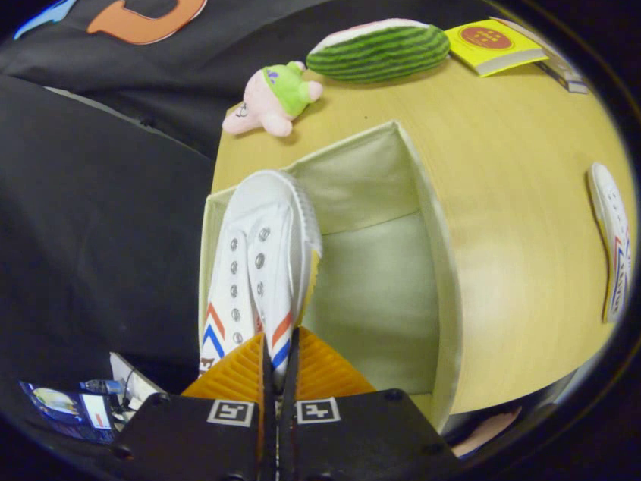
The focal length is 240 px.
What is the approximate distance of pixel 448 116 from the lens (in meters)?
0.30

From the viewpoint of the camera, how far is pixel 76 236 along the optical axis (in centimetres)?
47.0

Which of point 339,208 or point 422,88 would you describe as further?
point 422,88

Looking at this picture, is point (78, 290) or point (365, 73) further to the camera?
point (78, 290)

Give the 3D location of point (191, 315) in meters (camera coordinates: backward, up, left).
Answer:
(-0.879, -0.374, 0.526)

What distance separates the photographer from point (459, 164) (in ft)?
0.93

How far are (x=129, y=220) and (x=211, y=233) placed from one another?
0.66 metres

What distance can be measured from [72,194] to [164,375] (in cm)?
88.0

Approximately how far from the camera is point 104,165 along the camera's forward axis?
0.50 m

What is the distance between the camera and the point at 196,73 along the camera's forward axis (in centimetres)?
44.9

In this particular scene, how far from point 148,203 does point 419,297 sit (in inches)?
32.79

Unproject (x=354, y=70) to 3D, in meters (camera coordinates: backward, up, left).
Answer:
(-0.335, 0.347, -0.083)

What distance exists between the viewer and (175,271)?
2.625 feet

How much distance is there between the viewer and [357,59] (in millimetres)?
302

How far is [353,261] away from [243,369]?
0.24m

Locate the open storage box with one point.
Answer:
[441,277]

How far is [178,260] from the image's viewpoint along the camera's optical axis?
0.80 metres

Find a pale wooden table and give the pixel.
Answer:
[510,209]

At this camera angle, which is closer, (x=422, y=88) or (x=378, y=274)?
(x=378, y=274)
